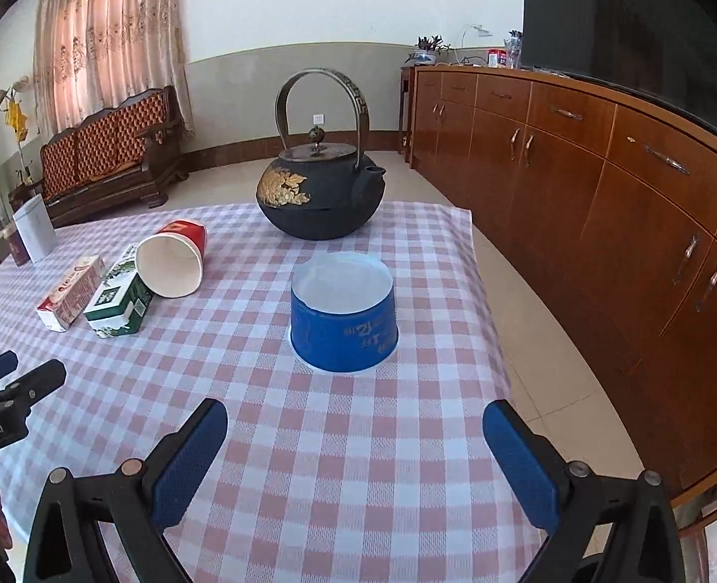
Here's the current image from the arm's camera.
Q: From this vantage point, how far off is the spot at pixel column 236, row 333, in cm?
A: 23.6 cm.
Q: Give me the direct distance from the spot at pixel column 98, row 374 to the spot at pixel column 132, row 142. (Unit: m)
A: Just about 2.536 m.
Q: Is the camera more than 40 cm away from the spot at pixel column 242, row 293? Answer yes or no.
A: no
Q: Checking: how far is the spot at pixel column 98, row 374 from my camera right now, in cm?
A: It's roughly 19.5 cm from the lens.
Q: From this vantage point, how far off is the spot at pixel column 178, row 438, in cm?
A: The spot at pixel column 178, row 438 sits about 7.3 cm away.
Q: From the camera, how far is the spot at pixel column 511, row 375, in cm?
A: 72.8 cm or so.
